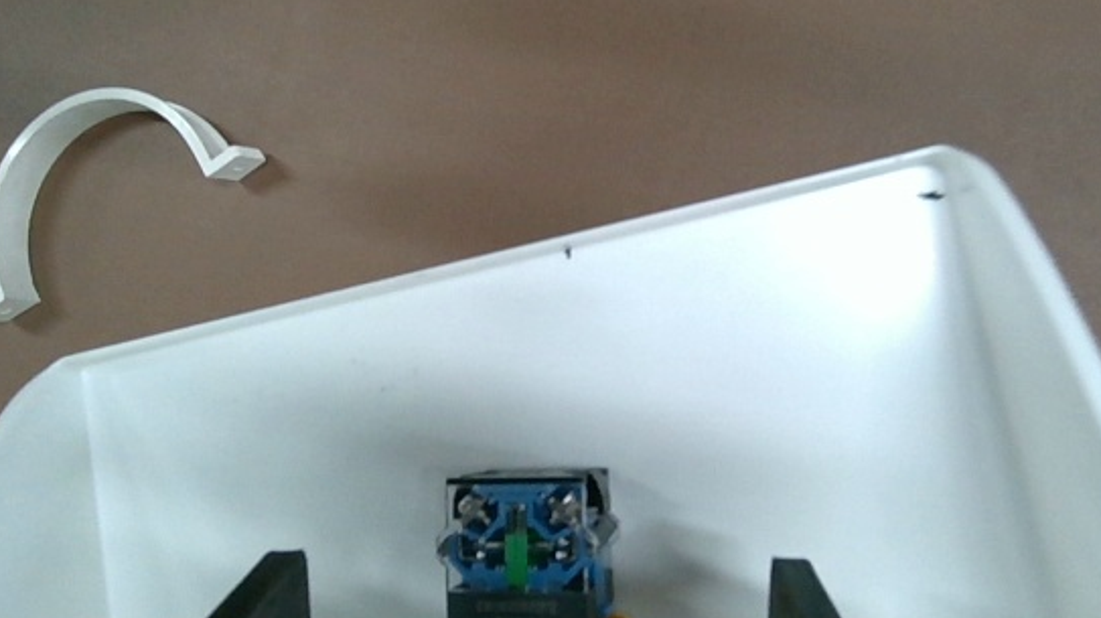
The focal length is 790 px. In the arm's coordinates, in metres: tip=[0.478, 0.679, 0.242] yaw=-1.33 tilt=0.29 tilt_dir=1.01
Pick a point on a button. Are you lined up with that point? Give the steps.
Button: pixel (528, 558)
Spot straight below the gripper: (557, 560)
Offset right in the image ≈ -0.007 m
Offset up in the image ≈ 0.000 m
Image right, in the arm's axes = (cos(yaw), sin(yaw)) = (cos(-1.33), sin(-1.33)) = (0.238, -0.971)
Image up, in the arm's axes = (-sin(yaw), cos(yaw)) = (0.971, 0.238)
Move = offset right × image right + offset up × image up = -0.007 × (0.238, -0.971) + 0.000 × (0.971, 0.238) = (-0.002, 0.007) m
New position = tip + move = (0.478, 0.679) + (-0.002, 0.007) = (0.476, 0.686) m
Distance to move = √((-0.002)² + 0.007²) = 0.007 m
Lined up (within 0.02 m)? 0.007 < 0.02, so yes
